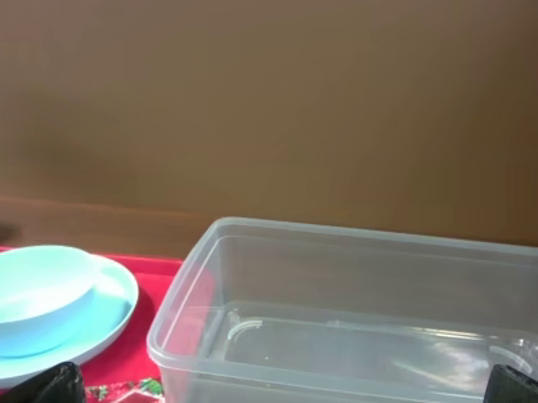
Q: how far ahead of the gripper tips is the pale blue bowl at pixel <14, 300> along its axis
Measure in millimeters. No need to be exact. Tell me briefly.
A: Approx. 261 millimetres.
Q: From the tips of the fingers, how far forward along the approach axis is the red tray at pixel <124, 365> (millimeters)? No need to be exact. Tell me briefly.
A: Looks like 188 millimetres.
Q: Figure out whether the pale blue bowl at pixel <14, 300> lies left or right of the hand. Tell me briefly.
A: Left, that's it.
Q: The red tray is on the left or the right of the end effector? Tell me briefly.
A: The answer is left.
